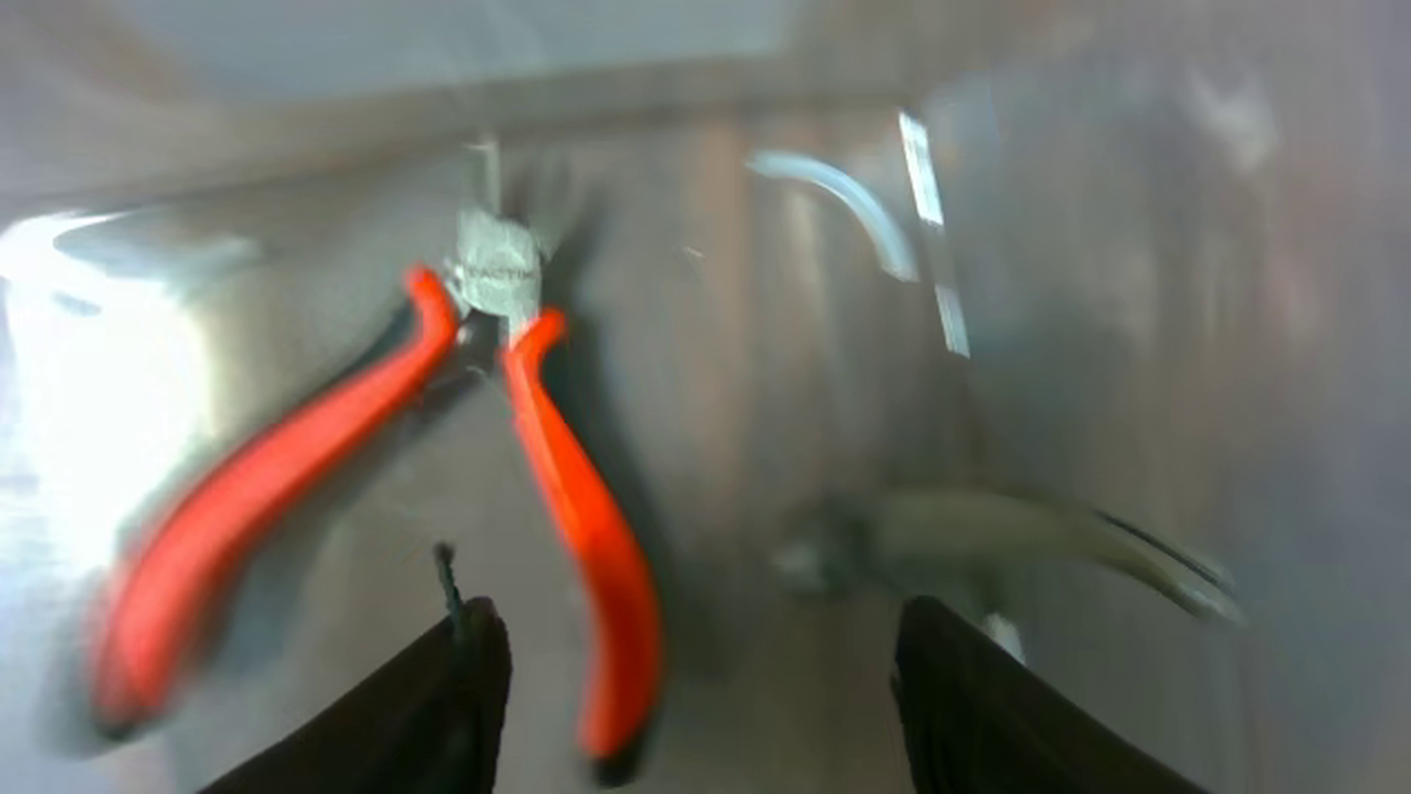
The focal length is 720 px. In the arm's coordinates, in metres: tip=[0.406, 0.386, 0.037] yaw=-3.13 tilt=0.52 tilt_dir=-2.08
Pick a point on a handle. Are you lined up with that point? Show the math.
Handle: pixel (203, 541)
Going straight down, the gripper lands at: (645, 591)
Error right in the image ≈ -0.071 m
Error up in the image ≈ 0.012 m
Image right, in the arm's axes = (cos(yaw), sin(yaw)) = (cos(-3.13), sin(-3.13)) = (-1.000, -0.012)
Image up, in the arm's axes = (-sin(yaw), cos(yaw)) = (0.012, -1.000)
Move = error right × image right + error up × image up = -0.071 × (-1.000, -0.012) + 0.012 × (0.012, -1.000) = (0.071, -0.011) m
New position = tip + move = (0.406, 0.386) + (0.071, -0.011) = (0.477, 0.375) m
Length of the move = √(0.071² + (-0.011)²) = 0.072 m
Lined up (within 0.02 m)? 0.072 ≥ 0.02, so no
